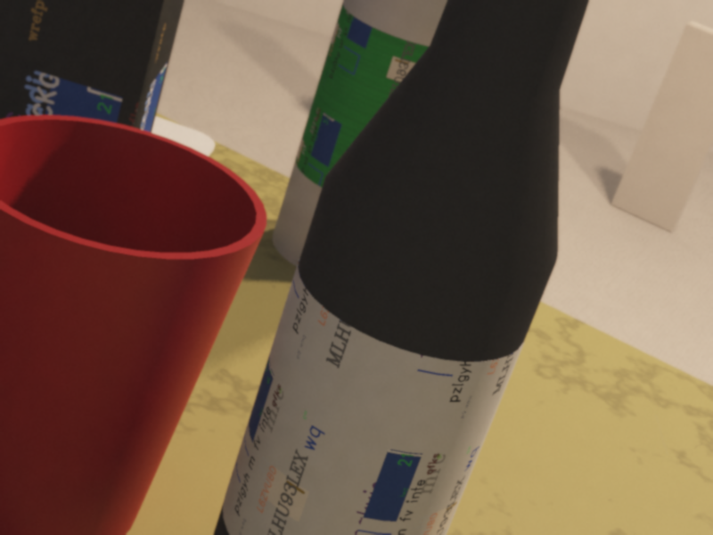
The range from the camera to the spot at (301, 112) is 306.8 centimetres.
Looking at the spot at (419, 24) and the spot at (54, 247), what sits nearer the lens is the spot at (54, 247).
In terms of distance to the camera, between the spot at (40, 501) and the spot at (429, 404) the larger belongs to the spot at (40, 501).
The distance between the lens and the spot at (20, 138) is 38.4 centimetres.
Measured from the camera, the spot at (313, 378) is 32.2 centimetres away.
